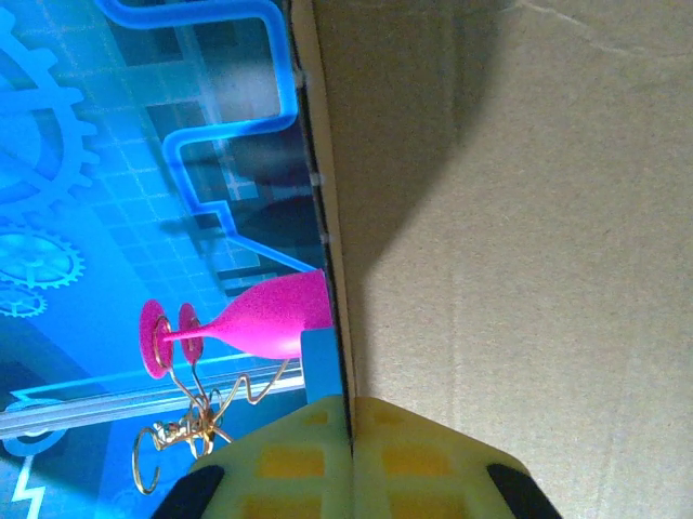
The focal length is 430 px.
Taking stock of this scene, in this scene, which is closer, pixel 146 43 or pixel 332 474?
pixel 332 474

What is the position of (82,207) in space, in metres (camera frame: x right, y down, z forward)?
(-0.315, -0.068, 0.499)

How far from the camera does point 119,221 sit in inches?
20.56

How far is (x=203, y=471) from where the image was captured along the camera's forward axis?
6.2cm

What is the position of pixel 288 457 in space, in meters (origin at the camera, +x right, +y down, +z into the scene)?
(-0.010, 0.033, 0.071)

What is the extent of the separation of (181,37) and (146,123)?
0.101m

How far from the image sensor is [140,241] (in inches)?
21.80

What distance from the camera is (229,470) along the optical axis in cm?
6.3

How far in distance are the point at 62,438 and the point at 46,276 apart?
427 mm

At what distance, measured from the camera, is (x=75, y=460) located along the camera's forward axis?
0.786 m

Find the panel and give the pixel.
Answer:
(520,216)

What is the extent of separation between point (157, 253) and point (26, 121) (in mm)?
212

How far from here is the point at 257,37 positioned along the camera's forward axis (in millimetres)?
383

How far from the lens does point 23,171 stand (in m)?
0.452

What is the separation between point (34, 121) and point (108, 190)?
0.098m

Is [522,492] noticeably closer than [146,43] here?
Yes

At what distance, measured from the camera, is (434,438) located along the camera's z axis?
72mm

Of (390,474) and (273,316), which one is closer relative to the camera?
(390,474)
